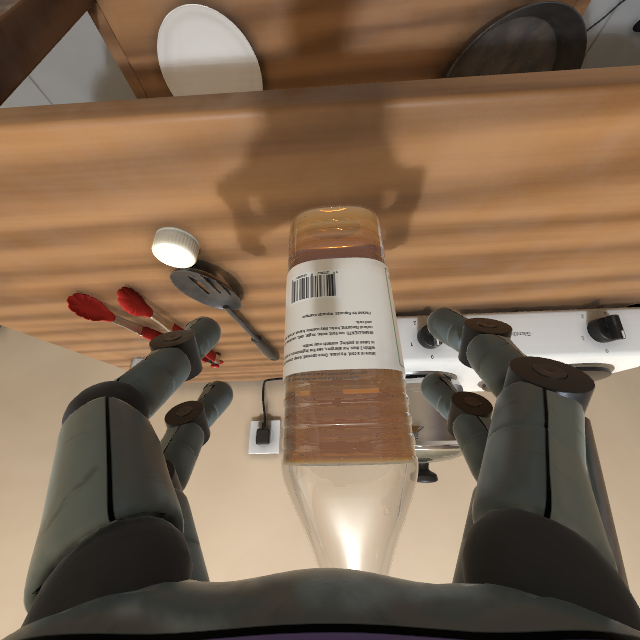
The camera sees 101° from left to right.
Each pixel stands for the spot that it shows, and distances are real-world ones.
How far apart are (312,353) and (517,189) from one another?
0.202m

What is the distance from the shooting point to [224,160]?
6.88 inches

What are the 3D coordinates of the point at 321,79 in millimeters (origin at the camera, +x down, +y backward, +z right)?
(-513, -558, 3)

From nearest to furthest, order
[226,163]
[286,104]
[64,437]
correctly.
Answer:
[64,437] → [286,104] → [226,163]

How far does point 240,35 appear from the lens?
19.00 inches

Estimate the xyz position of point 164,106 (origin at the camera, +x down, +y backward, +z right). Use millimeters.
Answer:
(-127, -155, -92)

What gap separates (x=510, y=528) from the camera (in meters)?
0.037

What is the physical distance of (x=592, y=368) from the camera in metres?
0.382

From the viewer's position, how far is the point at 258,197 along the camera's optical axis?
0.661 feet

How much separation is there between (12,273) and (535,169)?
49.5cm

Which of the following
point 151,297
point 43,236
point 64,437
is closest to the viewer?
point 64,437

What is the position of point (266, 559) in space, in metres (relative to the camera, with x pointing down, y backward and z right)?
(0.557, -0.608, -0.124)

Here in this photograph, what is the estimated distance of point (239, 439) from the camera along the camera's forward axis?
0.721m

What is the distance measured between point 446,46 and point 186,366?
2.487 ft

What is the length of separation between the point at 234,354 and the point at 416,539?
60.2 cm

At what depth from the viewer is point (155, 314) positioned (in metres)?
0.345

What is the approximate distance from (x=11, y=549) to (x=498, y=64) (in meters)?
1.563

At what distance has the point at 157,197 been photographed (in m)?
0.199

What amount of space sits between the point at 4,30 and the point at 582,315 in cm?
82.8

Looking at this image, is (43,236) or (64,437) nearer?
(64,437)

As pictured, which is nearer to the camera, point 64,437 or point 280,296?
point 64,437

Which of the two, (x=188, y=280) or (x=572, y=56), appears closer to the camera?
(x=188, y=280)

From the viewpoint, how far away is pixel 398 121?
15.6 centimetres
